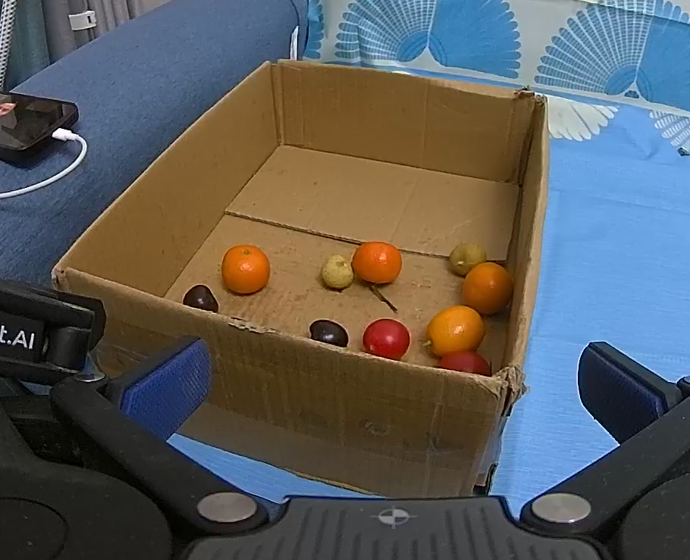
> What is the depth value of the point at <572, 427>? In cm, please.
The camera is 37.1 cm from the point at <572, 427>.
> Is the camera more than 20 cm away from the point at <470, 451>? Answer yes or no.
Yes
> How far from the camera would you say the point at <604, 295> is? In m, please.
Around 0.460 m.
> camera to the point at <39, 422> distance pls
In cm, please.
Roughly 8.6 cm.
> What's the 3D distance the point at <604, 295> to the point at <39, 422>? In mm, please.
The distance is about 466 mm.
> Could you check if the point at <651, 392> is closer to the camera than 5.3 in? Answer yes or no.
Yes
